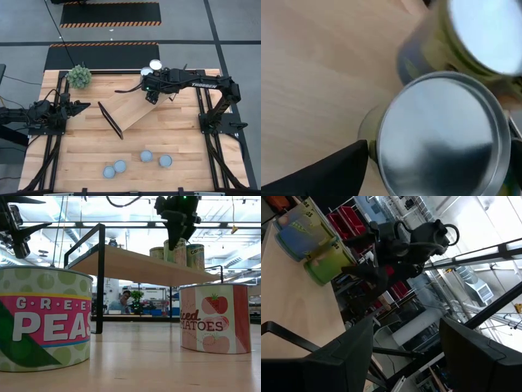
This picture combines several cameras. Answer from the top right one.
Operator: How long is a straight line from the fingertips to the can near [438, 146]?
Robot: roughly 5 millimeters
